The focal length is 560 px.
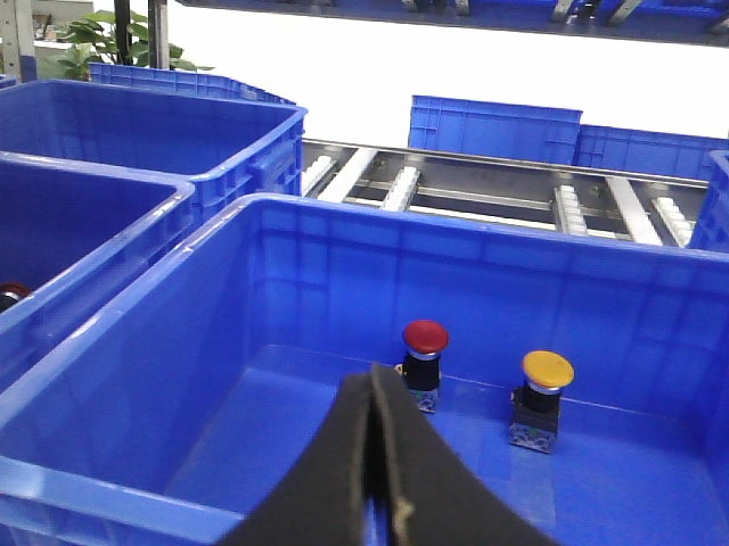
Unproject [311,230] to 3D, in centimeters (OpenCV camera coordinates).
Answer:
(-5.0, -2.7, 48.0)

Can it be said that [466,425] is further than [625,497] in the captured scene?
Yes

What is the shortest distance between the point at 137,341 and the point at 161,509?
144 mm

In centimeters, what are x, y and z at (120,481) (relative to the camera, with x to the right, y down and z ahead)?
(-15.0, 13.3, 34.0)

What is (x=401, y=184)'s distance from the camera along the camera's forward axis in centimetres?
101.2

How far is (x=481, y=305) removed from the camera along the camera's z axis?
47.4 centimetres

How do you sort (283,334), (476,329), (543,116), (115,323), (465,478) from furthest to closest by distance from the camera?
1. (543,116)
2. (283,334)
3. (476,329)
4. (115,323)
5. (465,478)

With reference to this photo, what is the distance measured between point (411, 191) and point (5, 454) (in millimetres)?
822

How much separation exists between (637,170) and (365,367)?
110.4 centimetres

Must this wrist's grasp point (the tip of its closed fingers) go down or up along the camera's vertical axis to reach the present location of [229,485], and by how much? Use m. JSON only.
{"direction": "down", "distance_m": 0.130}

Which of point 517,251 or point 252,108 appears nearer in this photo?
point 517,251

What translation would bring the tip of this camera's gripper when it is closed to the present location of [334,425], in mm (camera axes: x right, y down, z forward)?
(-6, -5, -27)

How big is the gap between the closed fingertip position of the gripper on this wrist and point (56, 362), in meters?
0.238

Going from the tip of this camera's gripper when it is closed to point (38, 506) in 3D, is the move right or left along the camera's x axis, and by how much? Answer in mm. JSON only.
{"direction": "left", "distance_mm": 137}

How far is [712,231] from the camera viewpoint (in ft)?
2.045

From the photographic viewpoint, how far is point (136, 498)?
22.4cm

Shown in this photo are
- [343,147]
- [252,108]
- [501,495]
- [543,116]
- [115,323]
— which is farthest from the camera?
[543,116]

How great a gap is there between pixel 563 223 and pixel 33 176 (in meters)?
0.716

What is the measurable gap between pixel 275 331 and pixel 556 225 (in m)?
0.558

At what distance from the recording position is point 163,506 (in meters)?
0.221

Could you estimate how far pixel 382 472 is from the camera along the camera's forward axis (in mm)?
91

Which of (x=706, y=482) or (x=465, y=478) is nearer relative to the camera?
(x=465, y=478)

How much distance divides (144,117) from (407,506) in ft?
2.779

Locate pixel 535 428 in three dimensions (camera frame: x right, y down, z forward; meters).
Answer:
(0.130, 0.130, 0.436)

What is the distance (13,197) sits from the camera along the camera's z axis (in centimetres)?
53.4

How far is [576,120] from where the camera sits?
3.855 feet

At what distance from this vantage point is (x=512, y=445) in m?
0.450
